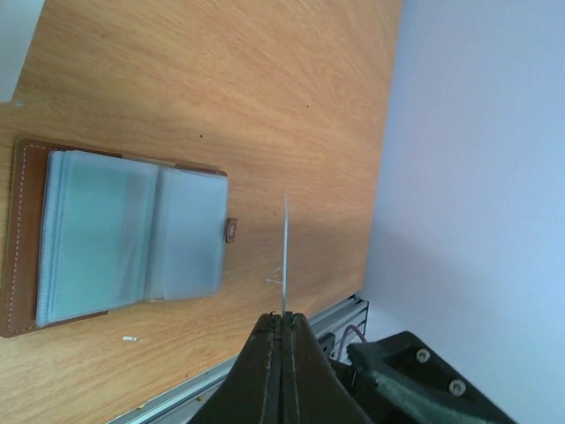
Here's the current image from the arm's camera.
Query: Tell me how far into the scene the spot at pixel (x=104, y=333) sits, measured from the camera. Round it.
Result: About 23 centimeters.
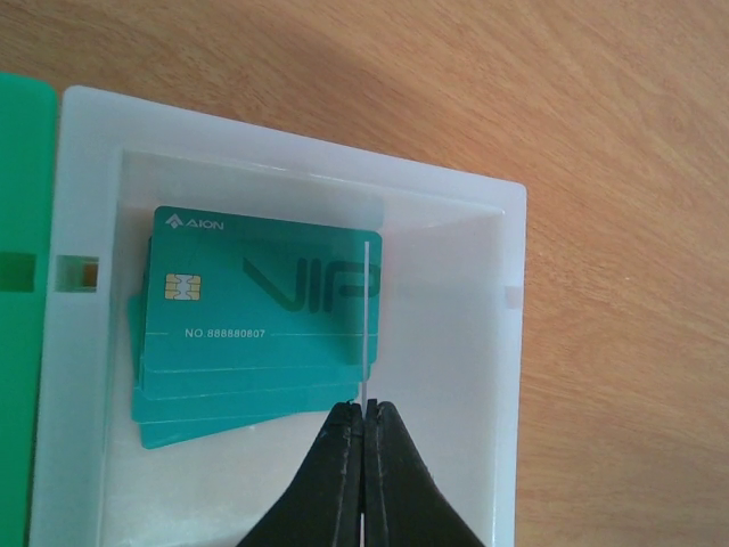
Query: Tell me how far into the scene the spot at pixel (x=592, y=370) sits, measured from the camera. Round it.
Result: About 27 centimeters.
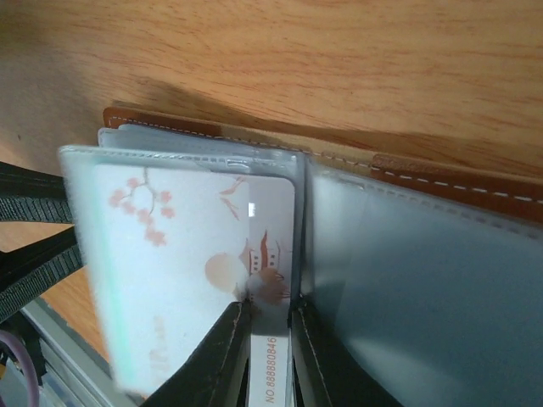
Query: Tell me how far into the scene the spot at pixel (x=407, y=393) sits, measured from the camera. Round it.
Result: About 8 centimeters.
